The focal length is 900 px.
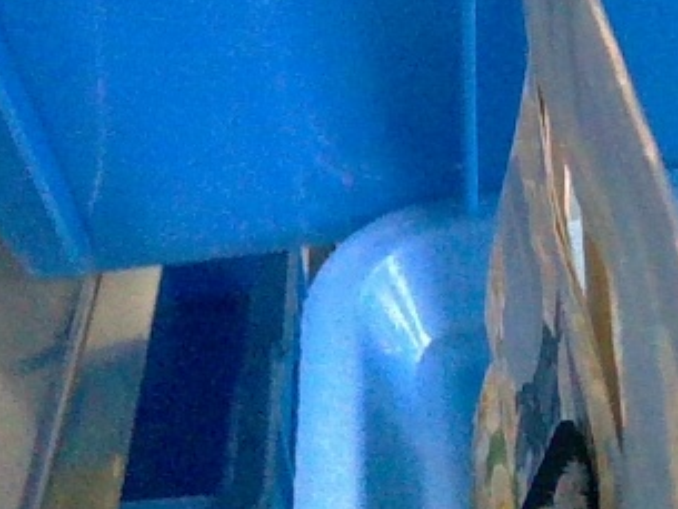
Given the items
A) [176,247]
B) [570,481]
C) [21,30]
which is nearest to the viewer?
[570,481]

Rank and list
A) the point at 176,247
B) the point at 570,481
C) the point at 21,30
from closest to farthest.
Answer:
1. the point at 570,481
2. the point at 21,30
3. the point at 176,247

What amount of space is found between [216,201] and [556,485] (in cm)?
16.4

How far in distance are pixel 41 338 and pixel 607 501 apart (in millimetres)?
226

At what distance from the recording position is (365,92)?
20.9 centimetres

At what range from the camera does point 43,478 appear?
0.260 m

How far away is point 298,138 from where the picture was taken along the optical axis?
8.63 inches

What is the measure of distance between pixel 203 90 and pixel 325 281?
0.053m

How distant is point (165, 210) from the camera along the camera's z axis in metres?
0.235

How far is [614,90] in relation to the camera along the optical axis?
0.075 m

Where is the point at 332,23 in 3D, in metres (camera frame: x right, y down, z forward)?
(-0.001, -0.049, 0.195)

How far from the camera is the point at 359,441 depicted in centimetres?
19.6

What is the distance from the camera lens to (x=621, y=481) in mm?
74

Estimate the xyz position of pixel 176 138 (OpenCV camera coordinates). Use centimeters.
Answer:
(-3.7, -2.7, 21.8)

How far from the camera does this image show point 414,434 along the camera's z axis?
0.688ft

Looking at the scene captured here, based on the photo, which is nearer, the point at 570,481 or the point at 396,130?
the point at 570,481

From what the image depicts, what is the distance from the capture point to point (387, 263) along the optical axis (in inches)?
8.98

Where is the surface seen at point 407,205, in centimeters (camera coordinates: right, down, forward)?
(1.8, -1.3, 23.5)

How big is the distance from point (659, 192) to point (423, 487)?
0.468 feet

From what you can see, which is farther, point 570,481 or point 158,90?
point 158,90

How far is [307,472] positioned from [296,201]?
7.3cm

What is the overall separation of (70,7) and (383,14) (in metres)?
0.063

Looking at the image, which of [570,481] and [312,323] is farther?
[312,323]
